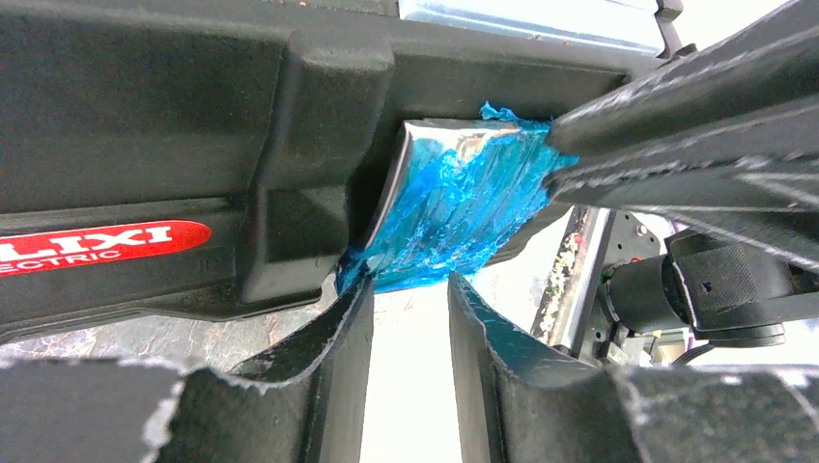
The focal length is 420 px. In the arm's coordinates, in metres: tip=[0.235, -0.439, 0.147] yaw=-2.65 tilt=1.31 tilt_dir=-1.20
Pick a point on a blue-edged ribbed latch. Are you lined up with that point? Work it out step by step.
Blue-edged ribbed latch: at (473, 169)
Where the gripper would land if it went straight down: (410, 284)
Offset right in the picture: about -0.005 m, after correcting for the viewing angle (in raw pixels, the point is right of the landing spot)
Offset up in the picture: about 0.018 m
Picture right, in the arm's axes = (cos(yaw), sin(yaw)) = (cos(-2.65), sin(-2.65)) = (-0.882, -0.472)
Picture up, in the arm's axes = (-sin(yaw), cos(yaw)) = (0.472, -0.882)
Move = offset right * picture right + offset up * picture up = -0.005 * (-0.882, -0.472) + 0.018 * (0.472, -0.882) = (0.013, -0.014) m
Target = tip + move = (0.235, -0.439) + (0.013, -0.014) = (0.248, -0.453) m
Length of the move = sqrt(0.013^2 + (-0.014)^2) = 0.019 m
Lined up (within 0.02 m)? 0.019 < 0.02, so yes
